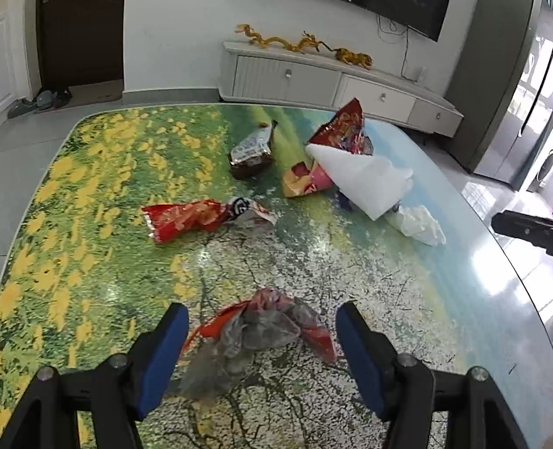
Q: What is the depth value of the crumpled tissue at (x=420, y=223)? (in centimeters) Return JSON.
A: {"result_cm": 22.8}
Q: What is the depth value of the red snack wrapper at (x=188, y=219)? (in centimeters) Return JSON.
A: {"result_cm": 19.3}
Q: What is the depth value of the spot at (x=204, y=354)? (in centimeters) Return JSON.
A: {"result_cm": 14.4}
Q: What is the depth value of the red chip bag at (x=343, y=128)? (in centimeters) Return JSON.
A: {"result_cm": 30.2}
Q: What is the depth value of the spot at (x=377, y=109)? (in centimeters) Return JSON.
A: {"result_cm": 153.0}
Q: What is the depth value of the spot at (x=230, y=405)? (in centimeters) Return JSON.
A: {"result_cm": 12.6}
